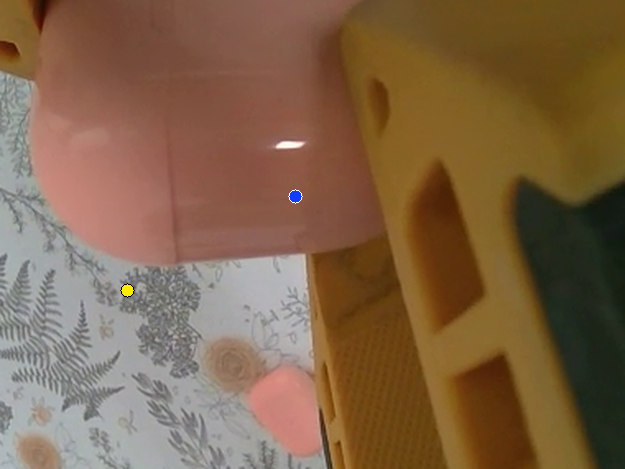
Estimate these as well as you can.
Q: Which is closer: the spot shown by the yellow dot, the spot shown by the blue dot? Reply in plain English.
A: The spot shown by the blue dot, I think.
